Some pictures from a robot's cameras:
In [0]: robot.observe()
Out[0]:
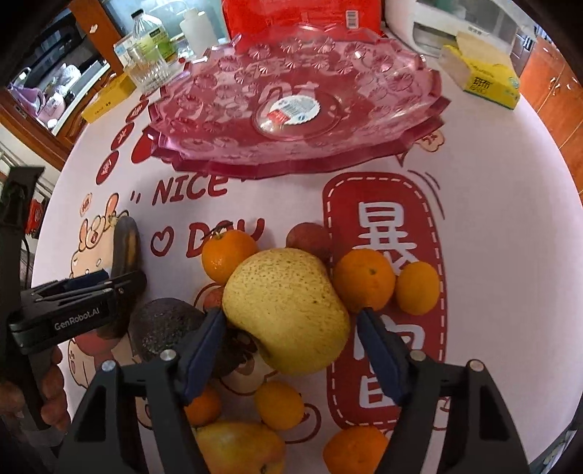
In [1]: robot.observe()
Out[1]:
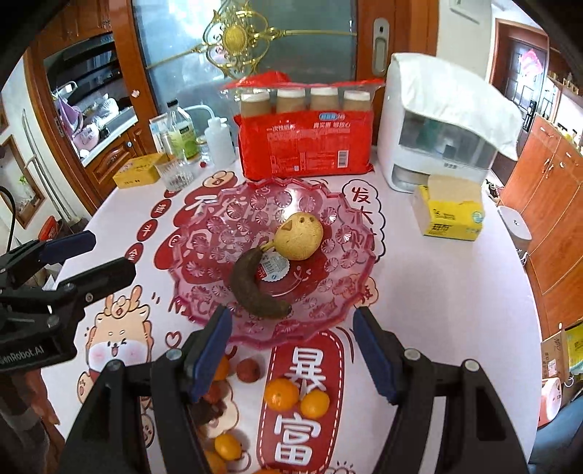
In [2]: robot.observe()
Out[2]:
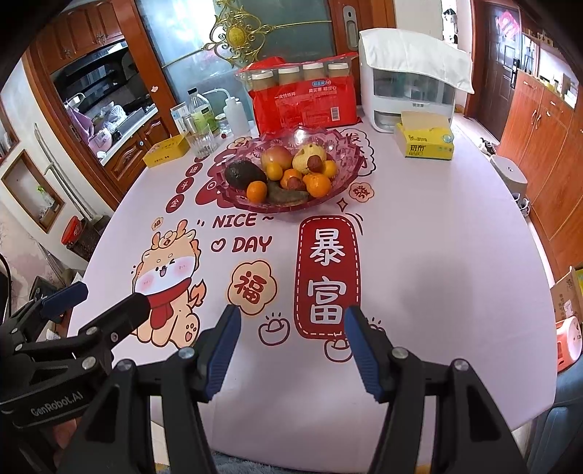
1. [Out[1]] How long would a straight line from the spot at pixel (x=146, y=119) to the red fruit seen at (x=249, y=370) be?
76.4 cm
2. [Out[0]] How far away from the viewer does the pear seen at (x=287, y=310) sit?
9.2 cm
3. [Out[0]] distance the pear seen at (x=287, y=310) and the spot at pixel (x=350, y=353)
7.9 cm
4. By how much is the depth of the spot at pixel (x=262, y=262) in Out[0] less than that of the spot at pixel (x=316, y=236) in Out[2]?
26.0 cm
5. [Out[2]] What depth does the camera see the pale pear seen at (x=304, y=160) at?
39.6 cm
